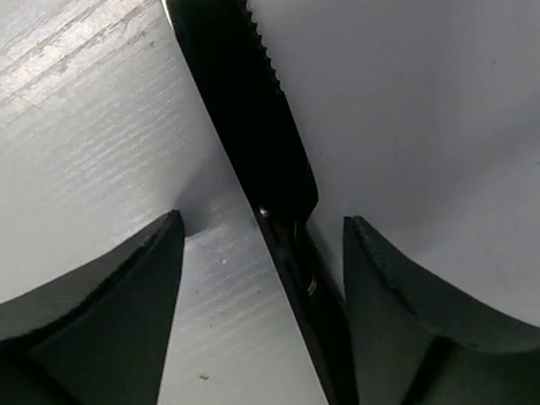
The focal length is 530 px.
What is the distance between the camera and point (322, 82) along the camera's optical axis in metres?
0.128

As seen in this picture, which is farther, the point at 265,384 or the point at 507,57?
the point at 265,384

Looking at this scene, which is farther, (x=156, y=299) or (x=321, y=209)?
(x=321, y=209)

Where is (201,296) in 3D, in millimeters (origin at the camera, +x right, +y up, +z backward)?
(-21, -28, -163)

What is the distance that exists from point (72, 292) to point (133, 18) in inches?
2.66

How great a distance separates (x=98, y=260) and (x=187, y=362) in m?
0.081

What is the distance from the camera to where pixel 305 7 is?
12.0 centimetres

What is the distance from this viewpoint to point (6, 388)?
0.059m

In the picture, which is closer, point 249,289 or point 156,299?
point 156,299

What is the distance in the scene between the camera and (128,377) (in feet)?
0.335

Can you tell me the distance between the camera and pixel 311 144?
0.137 meters

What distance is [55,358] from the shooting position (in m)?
0.070

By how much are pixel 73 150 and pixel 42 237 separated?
31mm

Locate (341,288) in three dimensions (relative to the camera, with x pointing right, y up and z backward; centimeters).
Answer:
(2.1, -2.5, -15.8)

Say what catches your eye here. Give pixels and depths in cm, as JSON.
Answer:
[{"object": "dark knife", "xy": [239, 89], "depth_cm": 12.8}]

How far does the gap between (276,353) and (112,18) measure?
0.367 feet

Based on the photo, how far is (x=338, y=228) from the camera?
0.488 feet

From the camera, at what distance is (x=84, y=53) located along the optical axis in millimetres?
127
